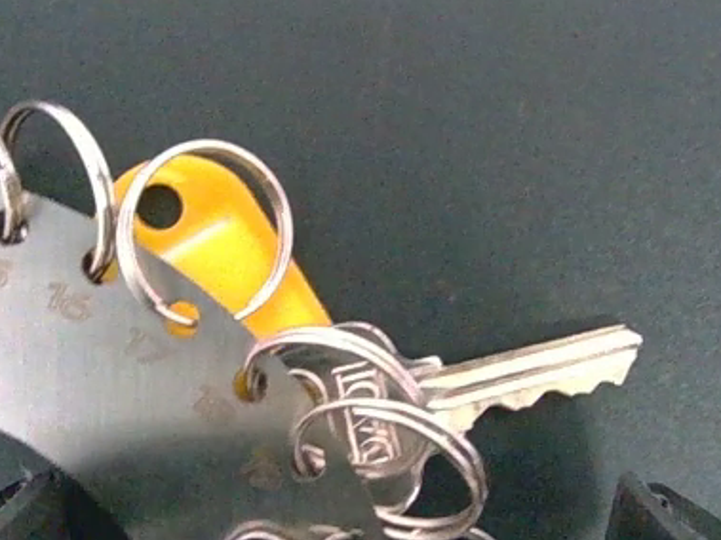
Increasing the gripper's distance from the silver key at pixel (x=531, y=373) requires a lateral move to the left.
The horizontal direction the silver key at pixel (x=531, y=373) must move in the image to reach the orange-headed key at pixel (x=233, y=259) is left.
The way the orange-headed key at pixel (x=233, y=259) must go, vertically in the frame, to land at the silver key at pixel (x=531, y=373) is down.
